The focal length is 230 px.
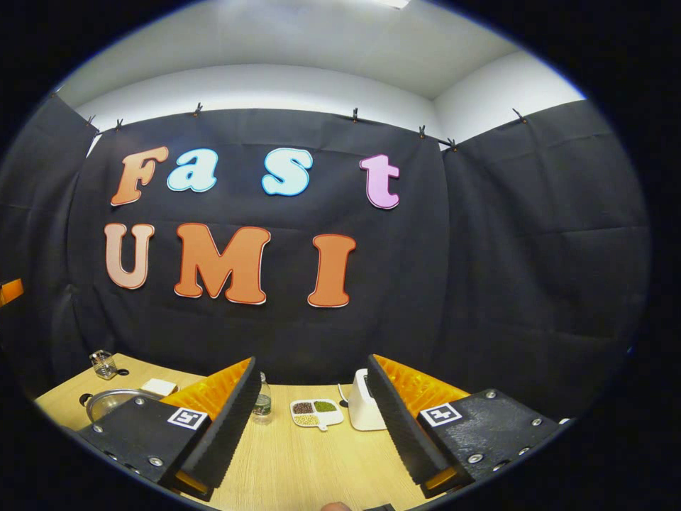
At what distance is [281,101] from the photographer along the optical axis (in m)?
1.017

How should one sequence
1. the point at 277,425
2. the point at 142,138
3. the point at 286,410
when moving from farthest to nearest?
the point at 142,138 → the point at 286,410 → the point at 277,425

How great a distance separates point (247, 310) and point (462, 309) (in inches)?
34.17

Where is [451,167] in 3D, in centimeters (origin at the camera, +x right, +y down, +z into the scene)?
(60.2, -52.3, 101.6)

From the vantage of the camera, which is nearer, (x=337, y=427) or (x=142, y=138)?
(x=337, y=427)

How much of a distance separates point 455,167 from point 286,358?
4.201 ft

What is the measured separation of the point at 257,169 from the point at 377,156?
20.82 inches

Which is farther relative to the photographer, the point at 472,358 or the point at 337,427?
the point at 472,358

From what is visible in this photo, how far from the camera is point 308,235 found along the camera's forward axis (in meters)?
0.830

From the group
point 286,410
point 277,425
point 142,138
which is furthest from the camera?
point 142,138

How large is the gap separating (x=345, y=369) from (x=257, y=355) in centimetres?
37.0

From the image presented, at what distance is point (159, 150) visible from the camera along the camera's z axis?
0.689 meters

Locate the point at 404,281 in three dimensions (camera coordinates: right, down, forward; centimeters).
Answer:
(27.2, 12.1, 92.4)

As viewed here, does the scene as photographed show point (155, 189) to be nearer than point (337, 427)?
No

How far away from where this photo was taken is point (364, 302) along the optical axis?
2.881 ft

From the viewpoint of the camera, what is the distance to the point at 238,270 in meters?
0.742

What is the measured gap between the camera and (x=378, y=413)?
445 mm

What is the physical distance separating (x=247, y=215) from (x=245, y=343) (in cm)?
55.2

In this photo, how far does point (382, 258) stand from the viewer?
0.908 m

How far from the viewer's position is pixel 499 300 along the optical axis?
711mm

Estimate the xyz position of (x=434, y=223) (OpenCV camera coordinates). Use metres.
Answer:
(0.439, -0.165, 0.983)

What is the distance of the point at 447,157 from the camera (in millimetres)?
1039

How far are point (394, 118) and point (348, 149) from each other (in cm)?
71.3
